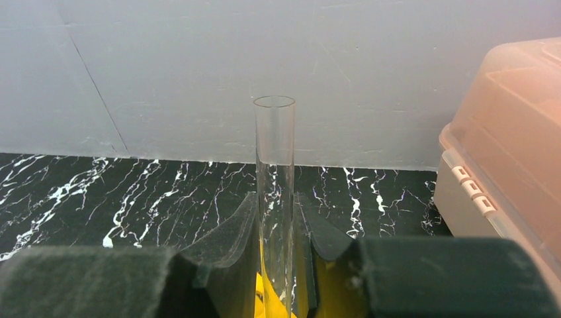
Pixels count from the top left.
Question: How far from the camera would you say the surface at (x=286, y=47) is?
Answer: The surface at (x=286, y=47) sits about 35.6cm away.

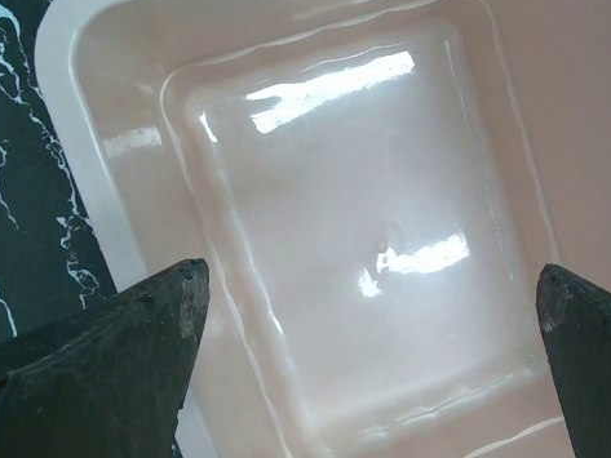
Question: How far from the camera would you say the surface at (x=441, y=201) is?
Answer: The surface at (x=441, y=201) sits about 33.5cm away.

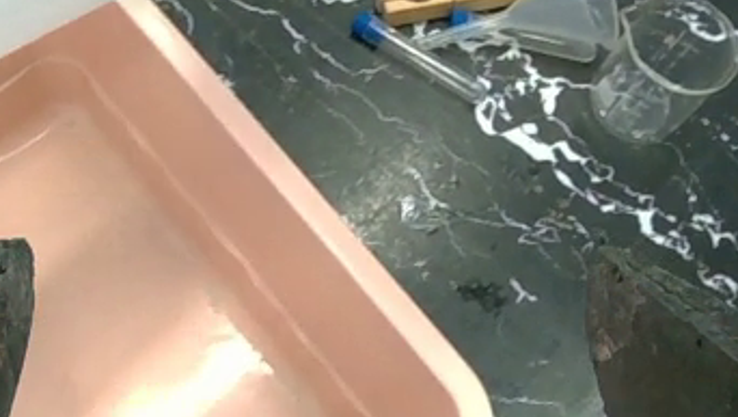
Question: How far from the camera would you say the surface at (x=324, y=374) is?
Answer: The surface at (x=324, y=374) sits about 42.7cm away.

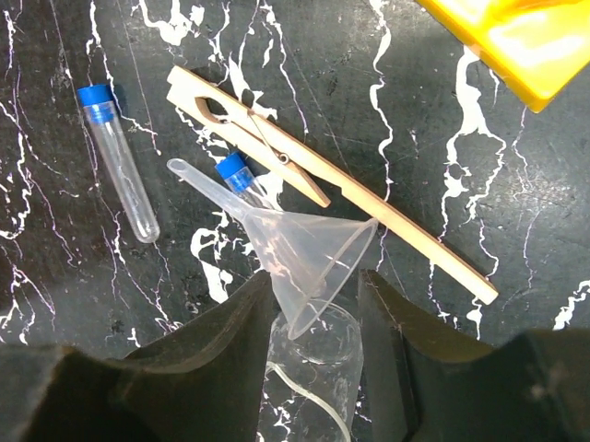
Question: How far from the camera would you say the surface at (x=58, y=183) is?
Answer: The surface at (x=58, y=183) sits about 23.9cm away.

